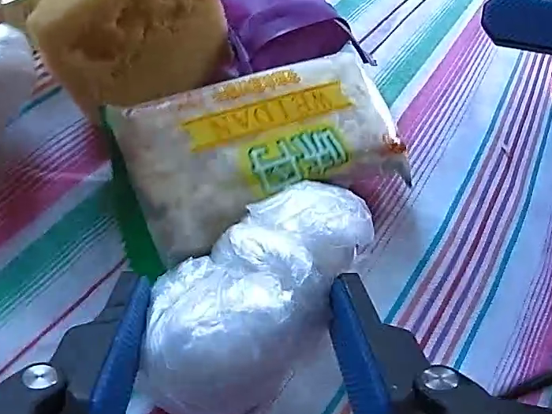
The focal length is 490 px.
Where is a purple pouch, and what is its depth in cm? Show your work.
Location: (281, 25)
Edge pixels: (229, 34), (347, 22)
Size in pixels = sqrt((347 - 229)^2 + (34 - 22)^2) = 119 px
Actual size: about 5.1 cm
Depth = focal length * actual size / size in pixels = 490 * 5.1 / 119 = 21.0 cm
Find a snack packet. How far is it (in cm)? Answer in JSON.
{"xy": [203, 154], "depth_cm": 14.8}
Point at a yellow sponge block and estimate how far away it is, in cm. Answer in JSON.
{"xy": [132, 29], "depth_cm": 16.4}
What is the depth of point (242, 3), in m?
0.200
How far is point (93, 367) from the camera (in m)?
0.080
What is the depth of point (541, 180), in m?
0.210
